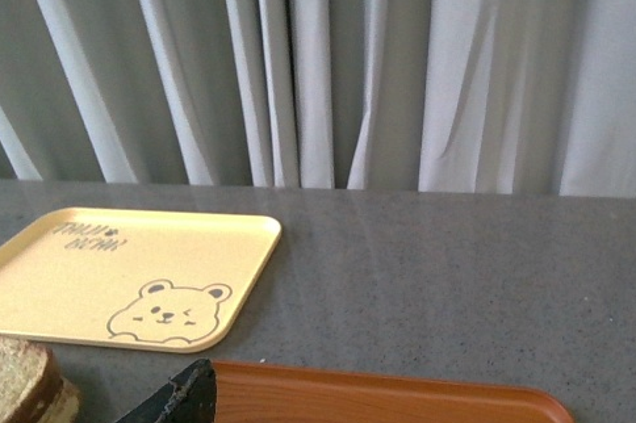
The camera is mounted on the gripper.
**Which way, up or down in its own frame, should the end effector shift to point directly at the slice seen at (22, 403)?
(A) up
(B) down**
(B)

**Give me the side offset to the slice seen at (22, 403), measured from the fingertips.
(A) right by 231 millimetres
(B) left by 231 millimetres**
(B)

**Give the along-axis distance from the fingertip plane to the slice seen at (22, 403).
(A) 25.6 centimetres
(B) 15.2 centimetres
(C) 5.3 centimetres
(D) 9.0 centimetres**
(B)

